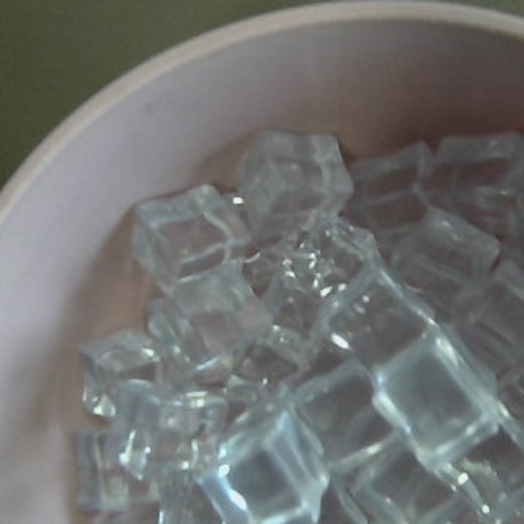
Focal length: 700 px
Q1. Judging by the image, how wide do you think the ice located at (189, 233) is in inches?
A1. 1.2 inches

